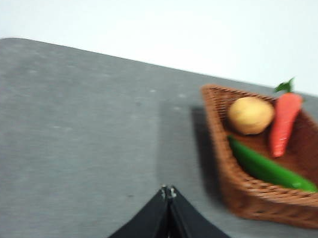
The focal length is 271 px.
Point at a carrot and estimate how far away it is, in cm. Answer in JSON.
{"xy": [283, 123], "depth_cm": 45.3}
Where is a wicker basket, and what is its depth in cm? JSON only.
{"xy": [272, 203], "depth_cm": 27.5}
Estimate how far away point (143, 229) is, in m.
0.089
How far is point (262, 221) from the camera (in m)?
0.315
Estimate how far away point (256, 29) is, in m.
0.716
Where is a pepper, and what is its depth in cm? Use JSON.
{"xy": [269, 169], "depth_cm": 34.8}
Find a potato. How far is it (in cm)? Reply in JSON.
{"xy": [251, 114], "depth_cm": 43.6}
